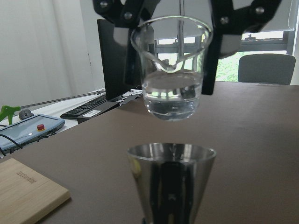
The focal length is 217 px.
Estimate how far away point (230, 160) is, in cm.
48.8
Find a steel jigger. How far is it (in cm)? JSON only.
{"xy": [171, 179], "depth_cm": 10.4}
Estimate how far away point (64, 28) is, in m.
2.320
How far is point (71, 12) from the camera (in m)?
2.195
